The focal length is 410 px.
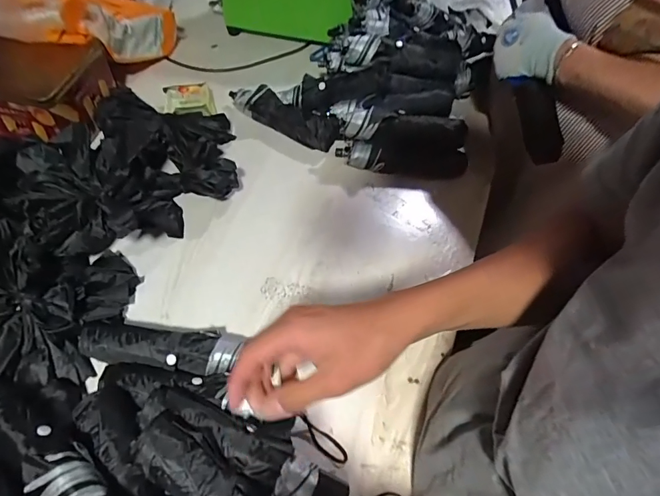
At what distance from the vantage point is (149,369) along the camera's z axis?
18.97 inches

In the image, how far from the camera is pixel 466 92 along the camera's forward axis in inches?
33.93

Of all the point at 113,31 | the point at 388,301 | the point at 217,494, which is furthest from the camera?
the point at 113,31

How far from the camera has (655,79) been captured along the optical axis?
55.7 cm

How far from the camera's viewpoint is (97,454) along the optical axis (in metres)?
0.38

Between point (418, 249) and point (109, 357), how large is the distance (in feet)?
1.56

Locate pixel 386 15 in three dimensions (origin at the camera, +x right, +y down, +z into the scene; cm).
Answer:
(10.4, -44.2, 82.3)

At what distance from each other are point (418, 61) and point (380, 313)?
603 mm

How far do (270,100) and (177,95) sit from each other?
0.17 metres

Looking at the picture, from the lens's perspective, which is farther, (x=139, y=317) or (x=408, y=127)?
(x=408, y=127)

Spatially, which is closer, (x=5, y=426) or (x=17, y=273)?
(x=5, y=426)

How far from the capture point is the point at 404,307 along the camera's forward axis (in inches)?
13.28

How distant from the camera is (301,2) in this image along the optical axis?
0.99m

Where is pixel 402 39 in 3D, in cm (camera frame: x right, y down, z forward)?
(13.0, -38.0, 78.9)

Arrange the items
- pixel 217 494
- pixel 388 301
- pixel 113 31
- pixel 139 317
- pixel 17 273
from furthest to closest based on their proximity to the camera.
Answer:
pixel 113 31 → pixel 139 317 → pixel 17 273 → pixel 217 494 → pixel 388 301

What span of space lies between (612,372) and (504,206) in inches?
24.69

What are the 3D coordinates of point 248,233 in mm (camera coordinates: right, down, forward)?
(-132, -22, 653)

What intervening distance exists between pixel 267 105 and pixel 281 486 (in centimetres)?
61.5

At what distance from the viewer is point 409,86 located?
29.85 inches

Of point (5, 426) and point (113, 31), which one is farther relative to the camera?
point (113, 31)

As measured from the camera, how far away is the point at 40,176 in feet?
1.65

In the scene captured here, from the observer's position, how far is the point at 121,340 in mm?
490

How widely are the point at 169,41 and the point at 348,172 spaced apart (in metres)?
0.46
